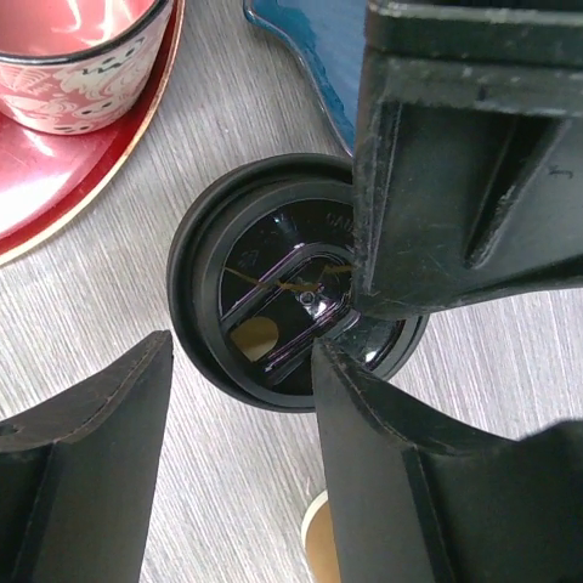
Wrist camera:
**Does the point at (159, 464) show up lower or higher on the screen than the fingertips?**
Lower

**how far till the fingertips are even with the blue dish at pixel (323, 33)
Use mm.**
Roughly 176mm

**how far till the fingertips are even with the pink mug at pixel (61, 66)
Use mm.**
Roughly 41mm

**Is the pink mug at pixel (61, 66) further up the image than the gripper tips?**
Yes

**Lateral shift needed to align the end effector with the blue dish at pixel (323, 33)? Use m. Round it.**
Right: 0.04m

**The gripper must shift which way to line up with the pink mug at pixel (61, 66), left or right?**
Left

